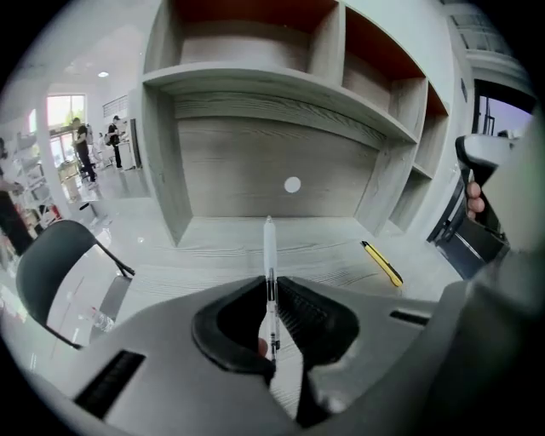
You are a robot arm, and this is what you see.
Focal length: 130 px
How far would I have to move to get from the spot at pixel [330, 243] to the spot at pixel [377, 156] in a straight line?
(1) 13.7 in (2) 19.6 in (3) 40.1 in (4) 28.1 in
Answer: (1)
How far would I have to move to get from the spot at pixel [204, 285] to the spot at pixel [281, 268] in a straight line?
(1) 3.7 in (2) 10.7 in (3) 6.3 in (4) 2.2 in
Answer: (3)
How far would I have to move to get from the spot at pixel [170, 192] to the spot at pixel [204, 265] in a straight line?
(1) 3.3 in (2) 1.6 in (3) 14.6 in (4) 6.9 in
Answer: (4)
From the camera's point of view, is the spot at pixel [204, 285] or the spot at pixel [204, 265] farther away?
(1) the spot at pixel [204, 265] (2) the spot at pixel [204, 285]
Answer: (1)
